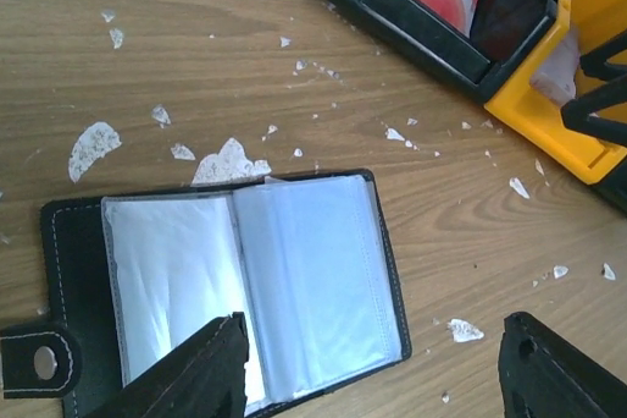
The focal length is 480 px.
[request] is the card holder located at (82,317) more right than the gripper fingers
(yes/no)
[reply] no
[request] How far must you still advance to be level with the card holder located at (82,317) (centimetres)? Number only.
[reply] 6.3
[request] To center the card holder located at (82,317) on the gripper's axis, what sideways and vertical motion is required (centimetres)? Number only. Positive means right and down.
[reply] (-10.6, 5.1)
